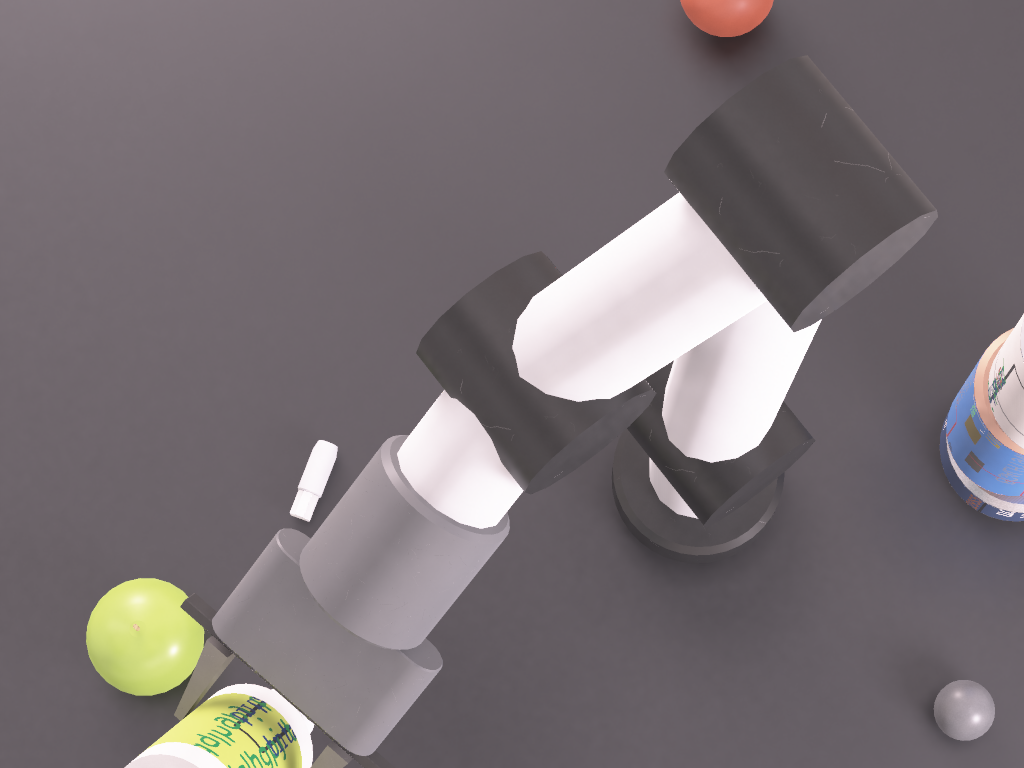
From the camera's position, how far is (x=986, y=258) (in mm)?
1633

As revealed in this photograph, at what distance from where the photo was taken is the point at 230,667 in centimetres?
158.1

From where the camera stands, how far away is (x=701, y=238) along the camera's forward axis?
1.10 m

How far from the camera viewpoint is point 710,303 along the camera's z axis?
1122mm

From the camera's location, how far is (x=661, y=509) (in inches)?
61.61

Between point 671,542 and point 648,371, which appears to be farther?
point 671,542

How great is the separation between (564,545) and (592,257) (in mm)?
442

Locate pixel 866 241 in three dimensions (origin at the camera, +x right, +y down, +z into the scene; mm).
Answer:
(134, -54, 1054)

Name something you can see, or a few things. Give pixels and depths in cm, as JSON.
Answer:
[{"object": "bottle", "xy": [235, 734], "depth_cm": 131.3}]

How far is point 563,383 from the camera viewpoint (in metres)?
1.20

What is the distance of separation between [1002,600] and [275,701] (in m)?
0.46

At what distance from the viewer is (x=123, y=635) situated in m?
1.53

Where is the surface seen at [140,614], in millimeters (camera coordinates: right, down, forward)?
(-204, 126, 1529)

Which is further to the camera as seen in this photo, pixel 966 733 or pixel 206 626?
pixel 966 733

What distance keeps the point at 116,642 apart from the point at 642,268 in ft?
1.68

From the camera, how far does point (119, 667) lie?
5.017 feet

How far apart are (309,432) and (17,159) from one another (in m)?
0.24

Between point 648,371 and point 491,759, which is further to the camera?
point 491,759
